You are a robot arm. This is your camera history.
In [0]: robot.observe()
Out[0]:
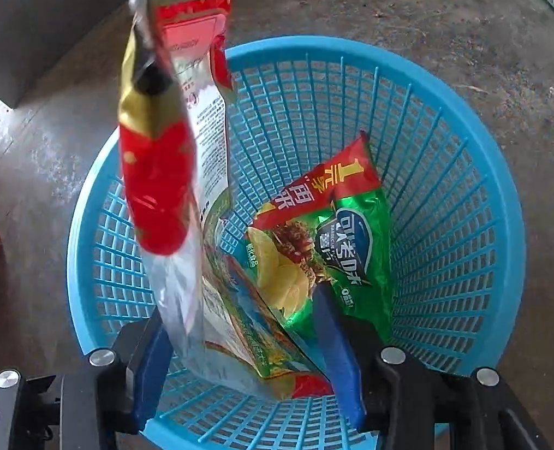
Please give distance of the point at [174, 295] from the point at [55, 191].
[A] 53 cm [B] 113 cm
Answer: A
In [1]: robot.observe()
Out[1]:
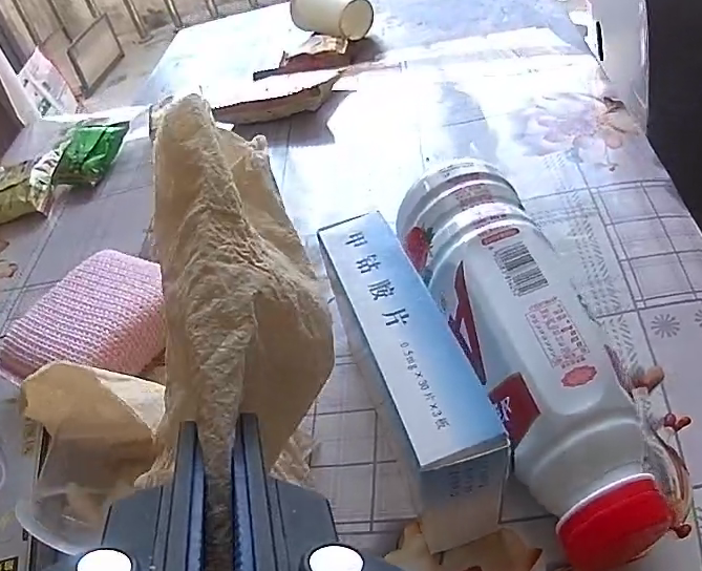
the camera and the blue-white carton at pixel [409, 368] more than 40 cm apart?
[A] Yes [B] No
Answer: B
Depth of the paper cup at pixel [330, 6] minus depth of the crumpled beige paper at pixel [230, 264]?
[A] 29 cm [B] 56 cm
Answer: B
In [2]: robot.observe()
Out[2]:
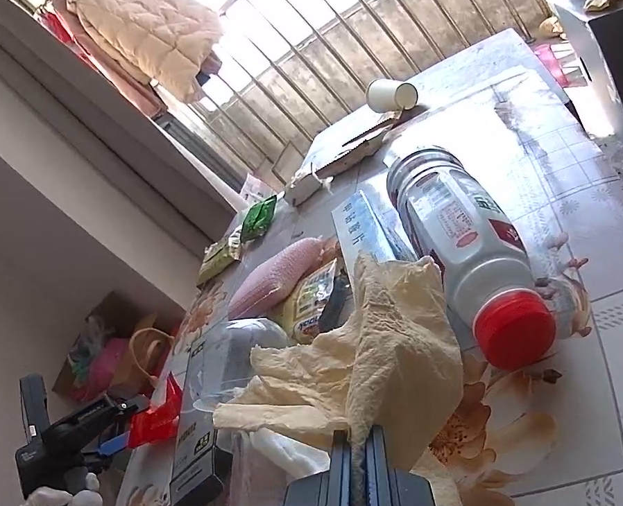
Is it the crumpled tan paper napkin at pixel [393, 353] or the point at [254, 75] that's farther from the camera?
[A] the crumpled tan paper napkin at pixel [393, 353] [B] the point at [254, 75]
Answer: B
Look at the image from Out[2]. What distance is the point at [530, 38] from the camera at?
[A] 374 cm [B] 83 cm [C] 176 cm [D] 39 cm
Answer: C
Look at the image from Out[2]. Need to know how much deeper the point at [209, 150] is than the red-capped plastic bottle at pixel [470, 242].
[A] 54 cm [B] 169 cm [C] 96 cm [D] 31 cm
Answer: B
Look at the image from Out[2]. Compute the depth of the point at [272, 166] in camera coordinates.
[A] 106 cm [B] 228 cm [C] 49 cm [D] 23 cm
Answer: B
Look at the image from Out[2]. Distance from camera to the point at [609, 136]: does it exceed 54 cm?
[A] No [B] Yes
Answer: B
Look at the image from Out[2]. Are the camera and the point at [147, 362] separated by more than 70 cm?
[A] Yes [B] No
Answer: A
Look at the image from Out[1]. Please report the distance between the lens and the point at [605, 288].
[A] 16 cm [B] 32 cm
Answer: B
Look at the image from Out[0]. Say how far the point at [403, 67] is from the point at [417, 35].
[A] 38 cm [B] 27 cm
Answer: A
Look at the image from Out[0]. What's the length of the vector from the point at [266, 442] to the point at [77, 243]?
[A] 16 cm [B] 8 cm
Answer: A
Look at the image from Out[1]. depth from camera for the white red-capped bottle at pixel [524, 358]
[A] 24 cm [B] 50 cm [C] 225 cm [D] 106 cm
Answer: A
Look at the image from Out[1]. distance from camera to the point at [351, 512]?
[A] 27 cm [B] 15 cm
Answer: A
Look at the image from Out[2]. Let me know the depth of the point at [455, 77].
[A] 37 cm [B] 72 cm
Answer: B
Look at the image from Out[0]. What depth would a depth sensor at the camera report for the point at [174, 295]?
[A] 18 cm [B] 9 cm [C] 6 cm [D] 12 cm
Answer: B
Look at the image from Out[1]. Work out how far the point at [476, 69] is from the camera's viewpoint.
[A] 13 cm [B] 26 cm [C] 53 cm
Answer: C
